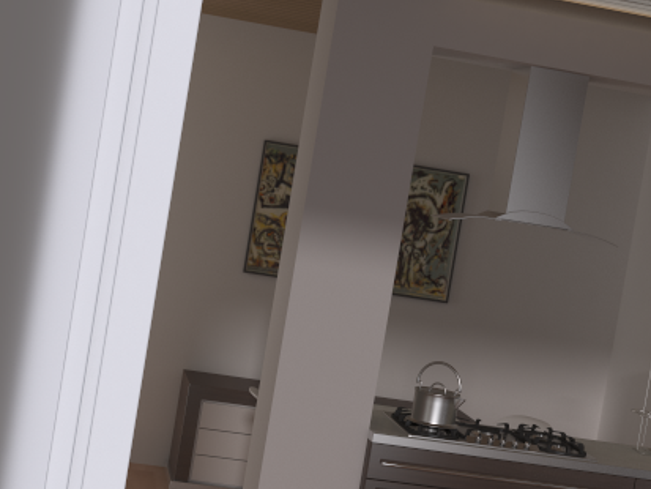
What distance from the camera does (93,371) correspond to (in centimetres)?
192

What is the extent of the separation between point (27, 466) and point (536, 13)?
4026 millimetres

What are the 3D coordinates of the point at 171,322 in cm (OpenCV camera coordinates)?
(-92, 47, 831)

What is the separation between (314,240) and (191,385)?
261cm

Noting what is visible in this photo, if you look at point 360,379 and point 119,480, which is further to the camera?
point 360,379

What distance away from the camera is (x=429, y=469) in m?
5.47

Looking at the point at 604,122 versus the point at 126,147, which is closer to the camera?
the point at 126,147

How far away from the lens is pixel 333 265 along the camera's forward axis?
5456 mm

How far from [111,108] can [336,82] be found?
11.7 feet

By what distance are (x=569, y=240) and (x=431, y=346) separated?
1.09m

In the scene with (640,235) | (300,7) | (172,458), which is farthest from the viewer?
(640,235)

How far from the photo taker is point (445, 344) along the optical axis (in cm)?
861

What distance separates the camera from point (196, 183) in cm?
828

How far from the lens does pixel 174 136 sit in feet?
6.30

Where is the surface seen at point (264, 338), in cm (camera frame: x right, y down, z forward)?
(-37, 57, 841)

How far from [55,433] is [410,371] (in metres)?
6.77

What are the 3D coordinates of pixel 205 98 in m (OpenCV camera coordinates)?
(-0.71, -0.86, 8.25)

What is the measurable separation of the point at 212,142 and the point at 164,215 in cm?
639

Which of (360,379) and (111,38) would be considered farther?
(360,379)

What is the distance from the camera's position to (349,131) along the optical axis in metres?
5.43

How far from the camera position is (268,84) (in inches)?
327

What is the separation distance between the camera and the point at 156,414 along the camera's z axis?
328 inches

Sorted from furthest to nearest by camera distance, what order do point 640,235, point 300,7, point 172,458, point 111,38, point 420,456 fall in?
point 640,235 > point 172,458 > point 300,7 > point 420,456 > point 111,38
